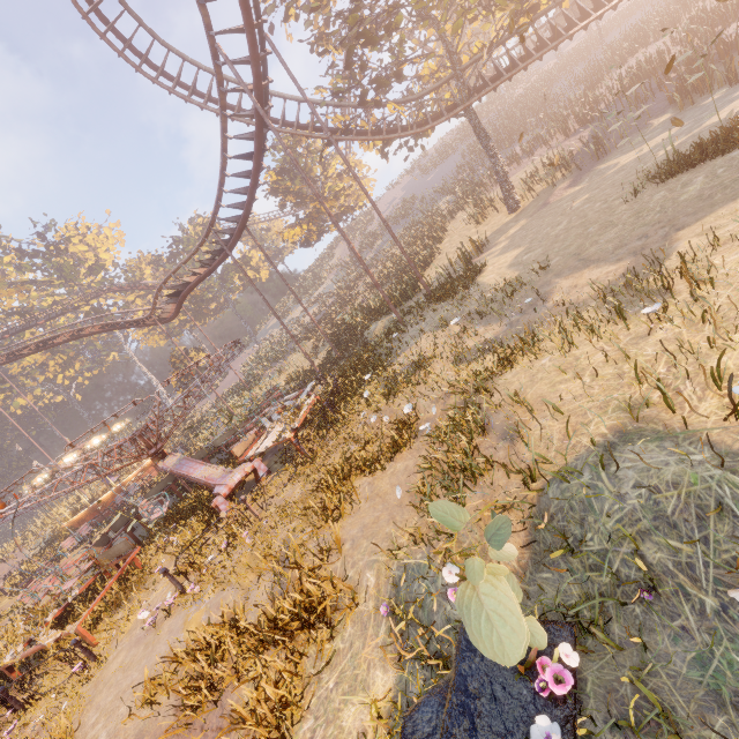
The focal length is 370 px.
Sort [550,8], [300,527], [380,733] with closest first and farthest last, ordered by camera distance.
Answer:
[380,733] < [300,527] < [550,8]

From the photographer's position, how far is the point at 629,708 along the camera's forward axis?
2531 millimetres

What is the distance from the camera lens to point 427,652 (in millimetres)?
3639

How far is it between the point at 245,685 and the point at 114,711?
2696mm

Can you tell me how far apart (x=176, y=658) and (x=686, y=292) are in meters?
9.38

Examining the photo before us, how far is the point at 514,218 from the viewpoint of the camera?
2139 cm

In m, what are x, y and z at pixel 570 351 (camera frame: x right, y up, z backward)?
(3.14, 0.28, -5.76)

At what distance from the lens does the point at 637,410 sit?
144 inches

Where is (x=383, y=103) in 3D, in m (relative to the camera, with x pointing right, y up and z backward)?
(0.85, 15.66, -21.73)

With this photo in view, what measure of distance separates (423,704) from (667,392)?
3583mm

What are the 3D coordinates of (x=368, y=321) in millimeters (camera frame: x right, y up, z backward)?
(-33, 2758, -21266)

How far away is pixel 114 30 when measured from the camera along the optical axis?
19656mm

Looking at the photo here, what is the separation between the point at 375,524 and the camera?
19.2 feet

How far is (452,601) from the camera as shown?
143 inches

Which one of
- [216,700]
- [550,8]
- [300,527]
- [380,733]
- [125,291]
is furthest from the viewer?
[125,291]

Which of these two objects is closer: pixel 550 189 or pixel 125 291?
pixel 550 189

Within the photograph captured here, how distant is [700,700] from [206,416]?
40.8 m

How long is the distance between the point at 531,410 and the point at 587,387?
0.74 metres

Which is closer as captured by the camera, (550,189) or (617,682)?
(617,682)

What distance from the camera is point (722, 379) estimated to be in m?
3.16

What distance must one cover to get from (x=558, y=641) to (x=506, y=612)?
1.43 m

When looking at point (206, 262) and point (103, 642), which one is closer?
point (103, 642)

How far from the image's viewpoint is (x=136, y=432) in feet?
44.4
